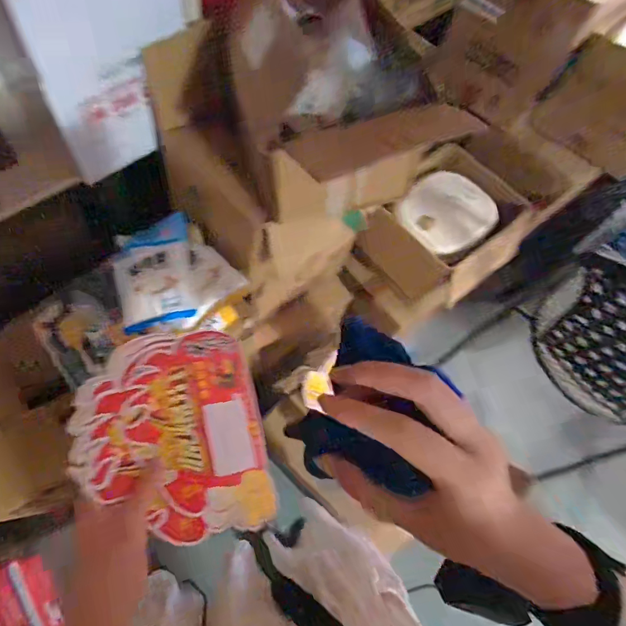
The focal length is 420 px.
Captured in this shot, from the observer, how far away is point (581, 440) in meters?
1.349

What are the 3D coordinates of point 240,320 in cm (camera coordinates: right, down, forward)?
(-16.3, 1.8, 88.4)

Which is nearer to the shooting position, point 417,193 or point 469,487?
point 469,487

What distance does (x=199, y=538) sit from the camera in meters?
0.343

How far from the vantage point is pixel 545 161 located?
1.214 metres

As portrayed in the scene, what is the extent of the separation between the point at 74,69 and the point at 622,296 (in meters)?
1.036

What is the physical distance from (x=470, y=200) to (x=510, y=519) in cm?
109.0

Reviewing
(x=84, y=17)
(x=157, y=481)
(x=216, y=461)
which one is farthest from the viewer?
(x=84, y=17)

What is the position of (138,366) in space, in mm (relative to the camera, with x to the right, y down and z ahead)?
(-168, 52, 373)

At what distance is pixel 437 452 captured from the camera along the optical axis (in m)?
0.213

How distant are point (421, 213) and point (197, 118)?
71.0cm

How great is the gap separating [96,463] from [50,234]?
56.8 cm

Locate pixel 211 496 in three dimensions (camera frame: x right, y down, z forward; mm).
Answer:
(-94, 166, 364)

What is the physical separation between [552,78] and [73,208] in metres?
1.094

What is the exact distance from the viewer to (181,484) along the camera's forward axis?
35.4cm

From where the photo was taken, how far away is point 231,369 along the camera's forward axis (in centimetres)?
42.8

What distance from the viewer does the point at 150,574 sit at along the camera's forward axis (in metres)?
0.308

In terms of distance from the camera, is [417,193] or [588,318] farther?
[417,193]

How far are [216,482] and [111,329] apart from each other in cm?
49.6

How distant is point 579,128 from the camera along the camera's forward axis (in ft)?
3.775

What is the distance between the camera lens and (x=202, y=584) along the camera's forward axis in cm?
32.6

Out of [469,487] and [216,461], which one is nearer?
[469,487]

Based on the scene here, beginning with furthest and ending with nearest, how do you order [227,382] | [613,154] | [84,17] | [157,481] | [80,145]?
[613,154] > [80,145] > [84,17] > [227,382] > [157,481]
